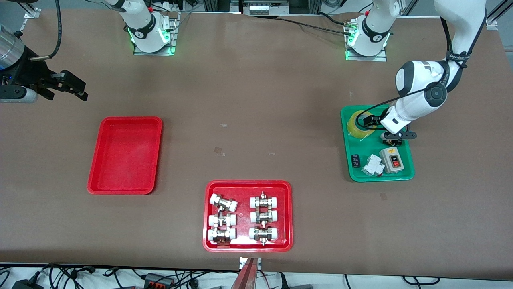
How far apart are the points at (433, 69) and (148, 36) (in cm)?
113.8
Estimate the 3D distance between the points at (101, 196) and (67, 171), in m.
0.20
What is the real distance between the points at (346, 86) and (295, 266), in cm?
80.8
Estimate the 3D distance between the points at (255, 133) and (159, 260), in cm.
61.6
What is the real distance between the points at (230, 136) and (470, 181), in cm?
100.7
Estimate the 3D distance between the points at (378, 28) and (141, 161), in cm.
114.5
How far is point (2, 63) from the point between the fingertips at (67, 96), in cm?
19.8
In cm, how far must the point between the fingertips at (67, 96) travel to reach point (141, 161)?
45.5
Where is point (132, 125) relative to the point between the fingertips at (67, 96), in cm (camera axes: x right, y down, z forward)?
-4.6, 4.1, 45.8
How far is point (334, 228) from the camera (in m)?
1.01
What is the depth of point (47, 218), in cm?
101.9
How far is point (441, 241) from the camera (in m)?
0.99
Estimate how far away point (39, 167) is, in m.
1.09
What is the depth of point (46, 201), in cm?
104.3
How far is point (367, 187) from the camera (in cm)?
105.5
